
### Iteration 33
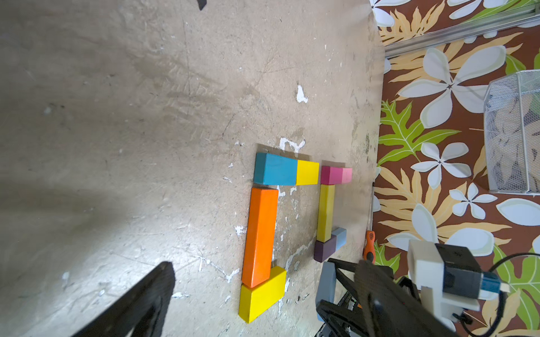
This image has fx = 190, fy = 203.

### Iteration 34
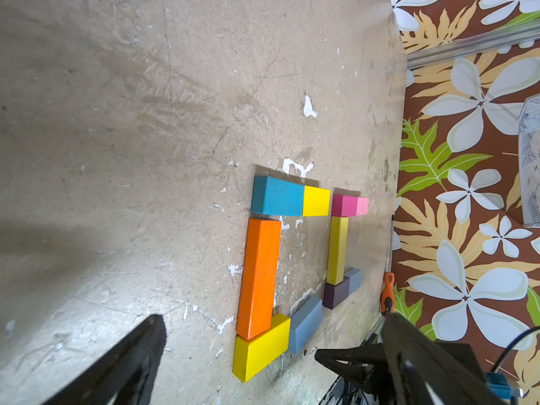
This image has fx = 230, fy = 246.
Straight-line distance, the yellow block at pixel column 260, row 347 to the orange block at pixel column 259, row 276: 6 cm.
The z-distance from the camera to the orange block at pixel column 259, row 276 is 19 cm.
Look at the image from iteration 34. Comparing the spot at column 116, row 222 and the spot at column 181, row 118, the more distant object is the spot at column 181, row 118.
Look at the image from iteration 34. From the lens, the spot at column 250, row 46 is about 18 cm away.
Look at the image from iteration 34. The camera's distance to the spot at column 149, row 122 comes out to 13 cm.
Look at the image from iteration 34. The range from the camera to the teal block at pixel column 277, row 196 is 19 cm.
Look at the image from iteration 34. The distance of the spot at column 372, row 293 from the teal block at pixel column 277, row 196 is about 47 cm.
